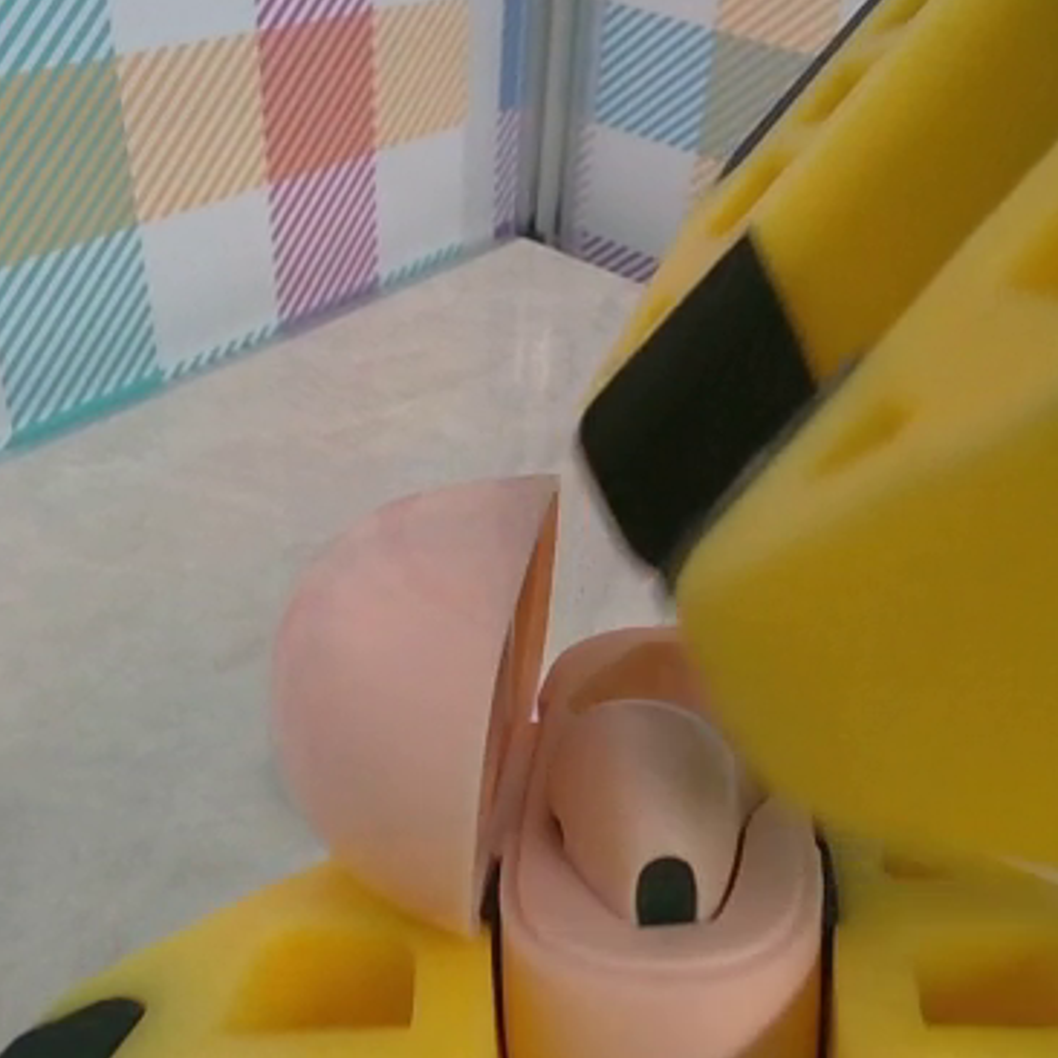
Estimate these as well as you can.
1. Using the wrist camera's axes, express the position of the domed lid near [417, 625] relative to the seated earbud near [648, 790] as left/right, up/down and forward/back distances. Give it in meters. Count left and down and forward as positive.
[+0.013, -0.010, -0.002]
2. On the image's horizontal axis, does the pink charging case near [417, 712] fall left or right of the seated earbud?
left
